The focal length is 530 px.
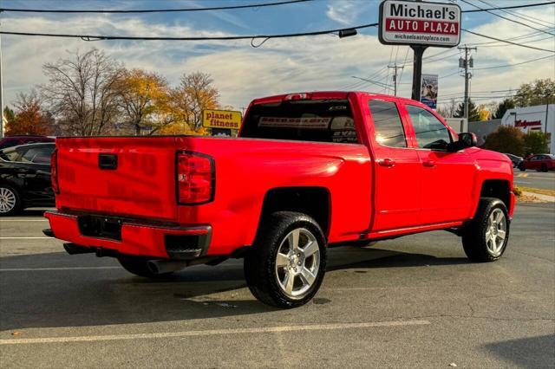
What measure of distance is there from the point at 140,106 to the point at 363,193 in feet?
218

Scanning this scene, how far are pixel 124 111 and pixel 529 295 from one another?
2335 inches

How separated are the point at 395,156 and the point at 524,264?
265 cm

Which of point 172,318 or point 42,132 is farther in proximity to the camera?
point 42,132

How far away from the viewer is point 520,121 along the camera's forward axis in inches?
2886

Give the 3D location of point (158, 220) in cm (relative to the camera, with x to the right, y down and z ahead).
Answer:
(-92, 28, 406)

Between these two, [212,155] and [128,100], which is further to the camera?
[128,100]

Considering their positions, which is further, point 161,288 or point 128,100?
point 128,100

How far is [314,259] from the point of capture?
189 inches

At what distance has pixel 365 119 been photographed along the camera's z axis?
5.46 m

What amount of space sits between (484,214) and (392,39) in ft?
44.7

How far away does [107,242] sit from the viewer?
4.31 metres

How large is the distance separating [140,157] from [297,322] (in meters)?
1.83

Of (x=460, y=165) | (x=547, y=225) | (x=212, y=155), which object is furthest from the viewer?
(x=547, y=225)

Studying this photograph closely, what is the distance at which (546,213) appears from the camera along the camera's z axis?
13.7 meters

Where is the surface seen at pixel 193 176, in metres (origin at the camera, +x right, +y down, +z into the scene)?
(-0.61, -0.06, 3.87)

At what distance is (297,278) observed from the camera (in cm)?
483

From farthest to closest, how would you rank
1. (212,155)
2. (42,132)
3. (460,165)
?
(42,132) > (460,165) > (212,155)

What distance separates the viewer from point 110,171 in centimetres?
430

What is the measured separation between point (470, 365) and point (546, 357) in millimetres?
616

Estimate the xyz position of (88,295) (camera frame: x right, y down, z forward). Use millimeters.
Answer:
(-1811, 1065, 5055)

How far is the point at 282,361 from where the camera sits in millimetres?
3521

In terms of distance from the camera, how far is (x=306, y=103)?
237 inches
